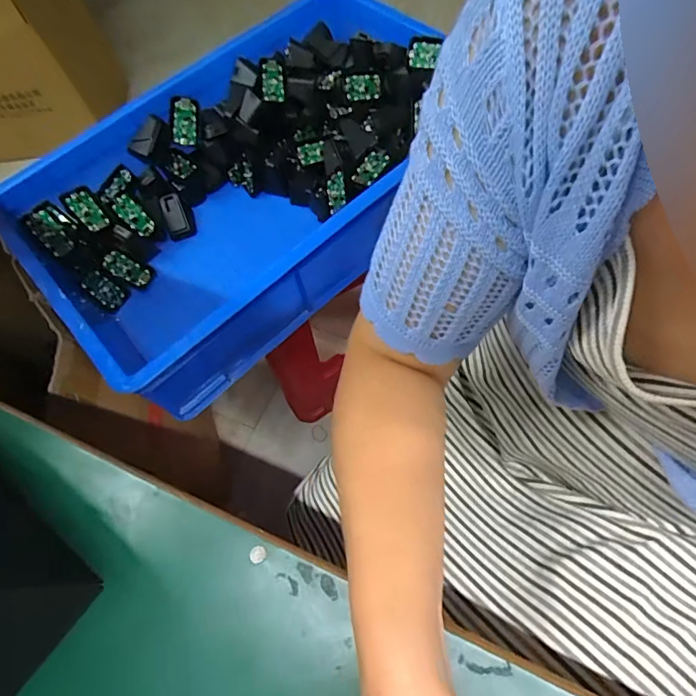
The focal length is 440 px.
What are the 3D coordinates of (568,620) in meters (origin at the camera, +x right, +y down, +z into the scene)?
(0.156, 0.193, 0.314)

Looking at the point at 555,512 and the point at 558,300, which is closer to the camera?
the point at 558,300

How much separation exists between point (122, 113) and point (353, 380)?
0.59m

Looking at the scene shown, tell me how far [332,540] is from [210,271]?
43.2 cm

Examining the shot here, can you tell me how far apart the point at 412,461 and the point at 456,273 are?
0.348 feet

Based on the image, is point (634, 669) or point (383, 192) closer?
point (634, 669)

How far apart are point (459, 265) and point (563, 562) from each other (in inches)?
10.47

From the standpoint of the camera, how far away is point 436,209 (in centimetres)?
21.4

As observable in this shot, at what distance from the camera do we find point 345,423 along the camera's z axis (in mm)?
261

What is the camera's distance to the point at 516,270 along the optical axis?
21.9cm

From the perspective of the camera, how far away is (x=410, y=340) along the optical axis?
26.2 centimetres

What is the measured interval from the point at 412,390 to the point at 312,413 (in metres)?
0.80

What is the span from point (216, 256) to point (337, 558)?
0.47 m

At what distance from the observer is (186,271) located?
0.68m

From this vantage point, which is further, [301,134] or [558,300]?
[301,134]

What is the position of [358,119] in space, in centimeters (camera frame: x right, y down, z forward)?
(1.6, -33.2, 63.9)

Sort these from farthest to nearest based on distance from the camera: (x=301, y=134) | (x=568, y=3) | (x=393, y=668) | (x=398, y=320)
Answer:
1. (x=301, y=134)
2. (x=398, y=320)
3. (x=393, y=668)
4. (x=568, y=3)

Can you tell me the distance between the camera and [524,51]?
0.16 metres

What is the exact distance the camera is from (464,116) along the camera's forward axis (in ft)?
0.60

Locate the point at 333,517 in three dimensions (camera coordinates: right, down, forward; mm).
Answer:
(-16, 187, 490)

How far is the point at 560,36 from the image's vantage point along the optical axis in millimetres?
153

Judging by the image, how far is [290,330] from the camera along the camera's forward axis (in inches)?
24.28

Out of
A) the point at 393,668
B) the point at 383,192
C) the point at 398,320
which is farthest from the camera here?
the point at 383,192
